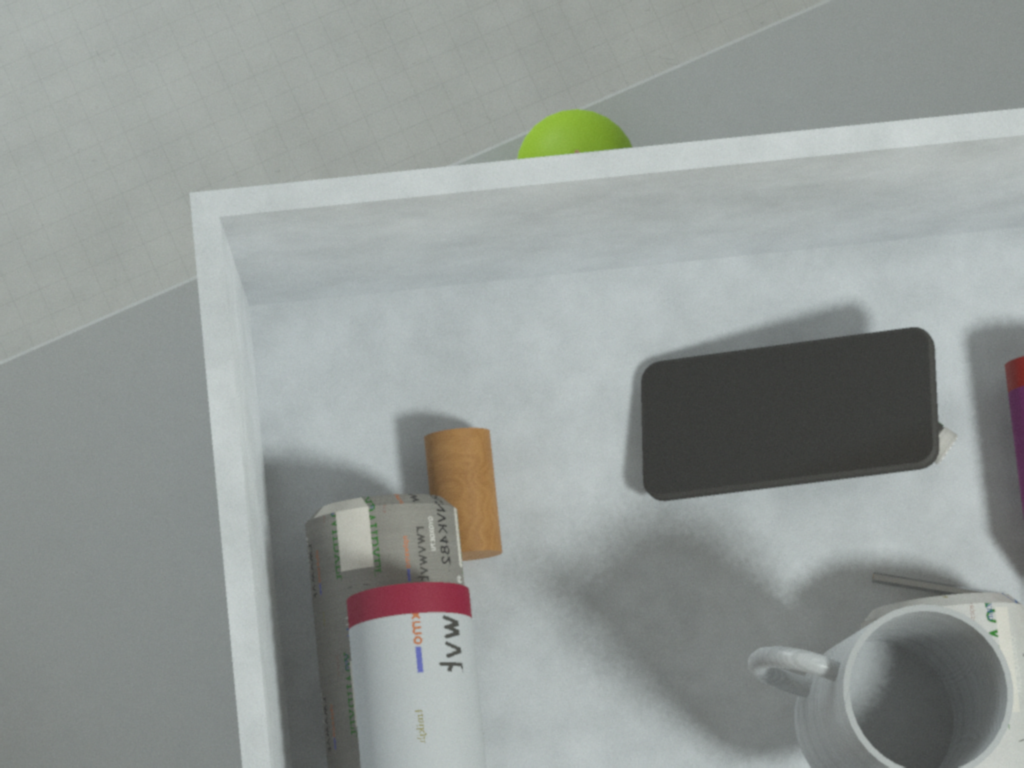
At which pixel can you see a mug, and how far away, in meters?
(897, 693), 2.172 meters

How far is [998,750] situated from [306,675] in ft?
1.169

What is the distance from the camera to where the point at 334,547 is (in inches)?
86.40

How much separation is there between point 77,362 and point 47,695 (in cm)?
17.4

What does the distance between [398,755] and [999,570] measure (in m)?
0.357

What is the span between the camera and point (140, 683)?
89.34 inches

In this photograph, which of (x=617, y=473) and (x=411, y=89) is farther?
(x=411, y=89)

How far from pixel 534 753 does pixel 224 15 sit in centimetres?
97.8

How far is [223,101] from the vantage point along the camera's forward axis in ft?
10.142

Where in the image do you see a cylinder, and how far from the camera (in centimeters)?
(467,486), 224.9 centimeters

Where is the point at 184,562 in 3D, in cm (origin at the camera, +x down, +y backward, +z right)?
(9.2, -228.0, -16.8)

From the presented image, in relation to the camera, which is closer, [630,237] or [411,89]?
[630,237]

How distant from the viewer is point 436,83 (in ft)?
10.147

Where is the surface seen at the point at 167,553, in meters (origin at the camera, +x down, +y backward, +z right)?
(0.087, -2.281, -0.177)

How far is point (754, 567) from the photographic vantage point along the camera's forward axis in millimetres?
2275

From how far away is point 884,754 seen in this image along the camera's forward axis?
7.101ft

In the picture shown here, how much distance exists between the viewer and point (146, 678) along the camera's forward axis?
7.446 ft

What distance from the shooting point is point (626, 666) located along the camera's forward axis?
2.266 metres
